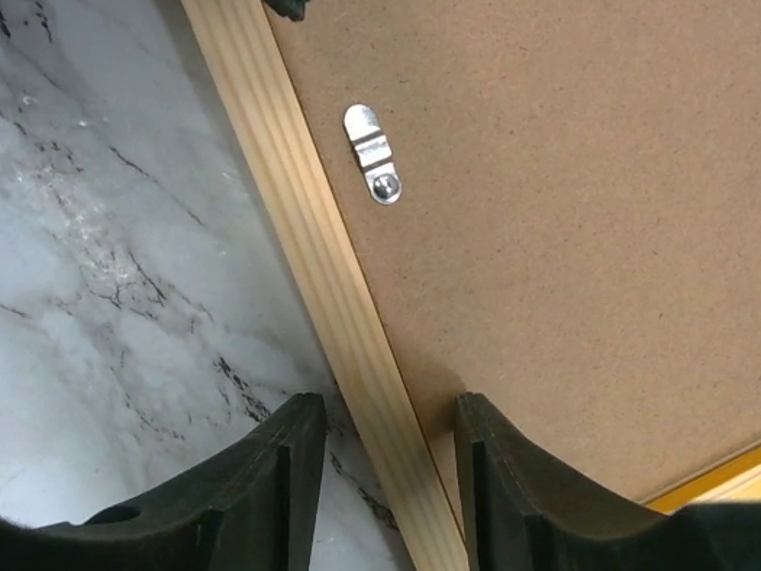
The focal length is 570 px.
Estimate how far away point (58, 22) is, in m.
0.121
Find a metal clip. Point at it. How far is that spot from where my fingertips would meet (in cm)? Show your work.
Where the fingertips would meet: pixel (389, 407), depth ≈ 14.9 cm
Metal clip: pixel (361, 125), depth ≈ 13.3 cm
Forward = object depth − fingertip depth = 13.3 − 14.9 = -1.6 cm
Right of the fingertips ≈ -0.6 cm
Down from the fingertips ≈ -6.8 cm
Total distance = √(forward² + right² + down²) = √((-1.6)² + (-0.6)² + (-6.8)²) = 7.0 cm
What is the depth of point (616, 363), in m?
0.163
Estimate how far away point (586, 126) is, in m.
0.147
